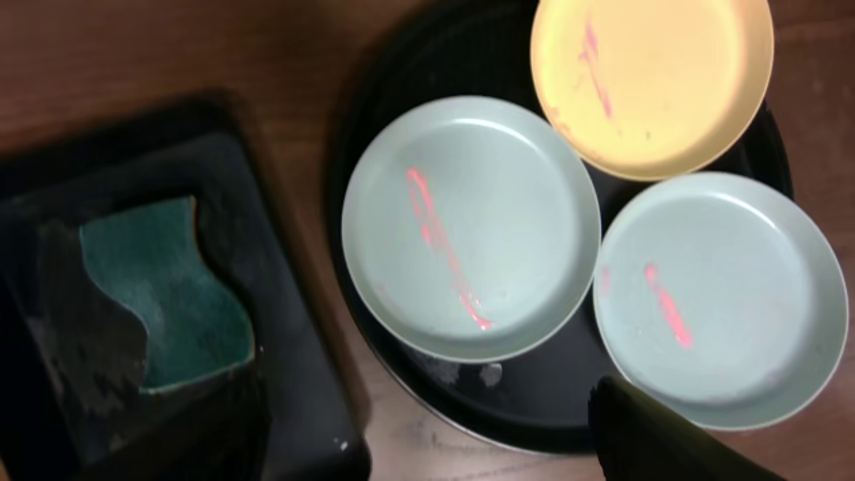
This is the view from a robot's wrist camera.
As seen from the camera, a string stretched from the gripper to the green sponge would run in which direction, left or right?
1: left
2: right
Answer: 1
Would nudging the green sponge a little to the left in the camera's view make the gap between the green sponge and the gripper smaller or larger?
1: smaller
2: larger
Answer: 2
